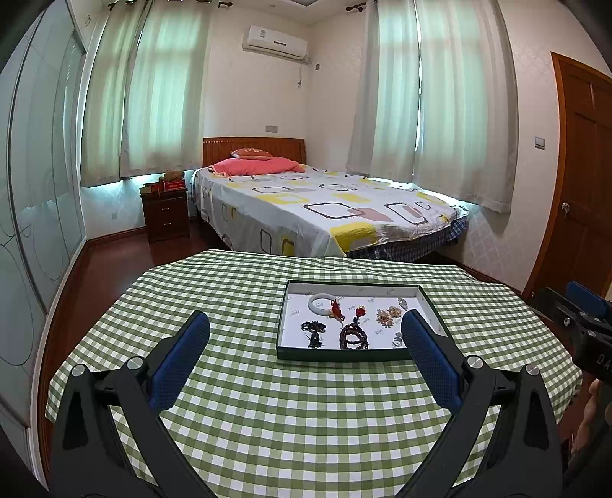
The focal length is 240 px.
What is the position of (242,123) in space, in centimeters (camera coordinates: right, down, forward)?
(-74.3, -144.0, 240.9)

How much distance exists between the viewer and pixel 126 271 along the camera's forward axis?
1418 millimetres

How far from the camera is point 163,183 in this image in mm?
1878

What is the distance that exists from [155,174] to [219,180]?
0.88m

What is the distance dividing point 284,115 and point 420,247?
2.43 meters

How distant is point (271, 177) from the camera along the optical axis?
1.91 metres

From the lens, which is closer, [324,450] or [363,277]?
[324,450]

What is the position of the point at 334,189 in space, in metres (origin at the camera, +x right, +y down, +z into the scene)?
(0.181, -0.374, 1.496)

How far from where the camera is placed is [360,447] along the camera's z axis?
0.22 m

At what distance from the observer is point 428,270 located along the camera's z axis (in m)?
0.72

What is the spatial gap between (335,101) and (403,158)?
1.20 metres

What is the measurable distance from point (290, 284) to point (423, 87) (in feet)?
6.59

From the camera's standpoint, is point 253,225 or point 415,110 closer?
point 253,225

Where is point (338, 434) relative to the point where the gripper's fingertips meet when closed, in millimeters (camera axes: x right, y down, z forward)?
(43, 215, 109)

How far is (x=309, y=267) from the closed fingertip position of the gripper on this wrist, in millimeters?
540

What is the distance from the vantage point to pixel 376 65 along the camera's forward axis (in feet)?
5.64

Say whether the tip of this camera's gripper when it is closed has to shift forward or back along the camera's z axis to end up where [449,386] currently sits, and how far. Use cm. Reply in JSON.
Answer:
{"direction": "back", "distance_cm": 6.7}

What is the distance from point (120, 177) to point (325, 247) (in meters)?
2.16

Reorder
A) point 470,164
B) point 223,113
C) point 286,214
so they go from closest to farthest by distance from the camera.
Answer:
point 286,214 → point 470,164 → point 223,113

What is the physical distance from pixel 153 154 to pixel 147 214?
2.084 ft

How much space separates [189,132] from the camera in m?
1.98

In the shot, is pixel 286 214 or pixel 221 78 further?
pixel 221 78

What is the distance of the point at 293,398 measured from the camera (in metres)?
0.30

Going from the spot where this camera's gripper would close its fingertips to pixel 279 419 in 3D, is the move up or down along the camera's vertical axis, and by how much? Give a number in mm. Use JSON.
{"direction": "down", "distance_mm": 201}

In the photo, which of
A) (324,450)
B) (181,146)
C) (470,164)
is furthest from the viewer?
(181,146)

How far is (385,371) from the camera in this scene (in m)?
0.34

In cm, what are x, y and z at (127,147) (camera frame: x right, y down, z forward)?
(-168.7, -93.8, 159.2)
